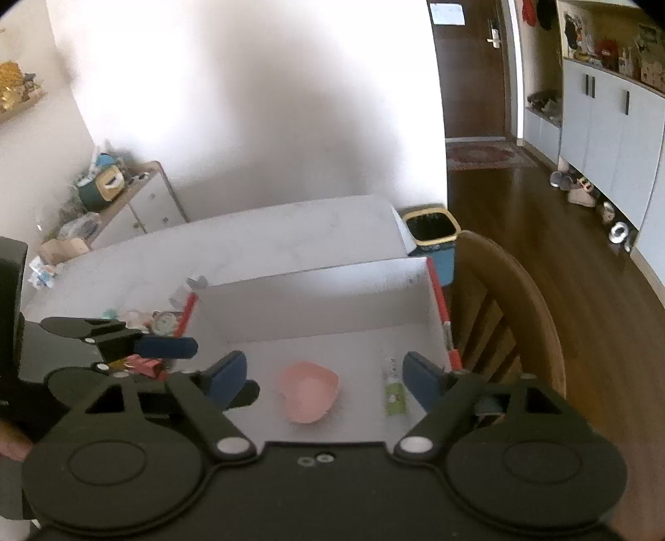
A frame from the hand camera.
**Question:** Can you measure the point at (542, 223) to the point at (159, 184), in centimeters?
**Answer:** 203.8

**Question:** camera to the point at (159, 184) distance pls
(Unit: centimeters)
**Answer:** 117.7

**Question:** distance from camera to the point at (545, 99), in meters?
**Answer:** 1.702

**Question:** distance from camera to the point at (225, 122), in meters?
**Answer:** 1.068

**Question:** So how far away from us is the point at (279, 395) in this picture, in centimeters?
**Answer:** 32.9

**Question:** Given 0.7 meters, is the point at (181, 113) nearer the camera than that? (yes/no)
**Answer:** no

